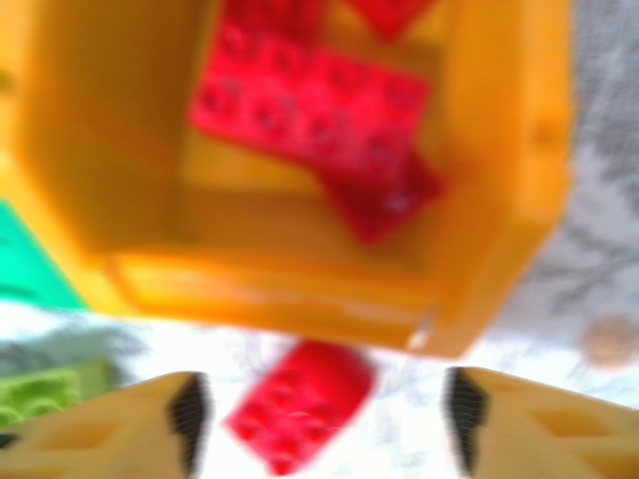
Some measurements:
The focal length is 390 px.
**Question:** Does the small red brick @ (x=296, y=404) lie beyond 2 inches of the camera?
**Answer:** Yes

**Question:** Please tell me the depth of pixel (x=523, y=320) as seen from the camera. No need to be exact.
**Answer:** 6 inches

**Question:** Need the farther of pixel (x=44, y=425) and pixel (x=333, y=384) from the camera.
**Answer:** Pixel (x=333, y=384)

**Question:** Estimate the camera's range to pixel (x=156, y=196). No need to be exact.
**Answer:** 5 inches

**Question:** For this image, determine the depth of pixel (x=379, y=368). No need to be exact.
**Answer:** 6 inches

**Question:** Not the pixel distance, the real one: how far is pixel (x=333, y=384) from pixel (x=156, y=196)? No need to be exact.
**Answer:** 4 inches

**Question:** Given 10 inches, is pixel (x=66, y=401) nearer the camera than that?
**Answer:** Yes

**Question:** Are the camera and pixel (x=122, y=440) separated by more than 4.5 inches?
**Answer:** No

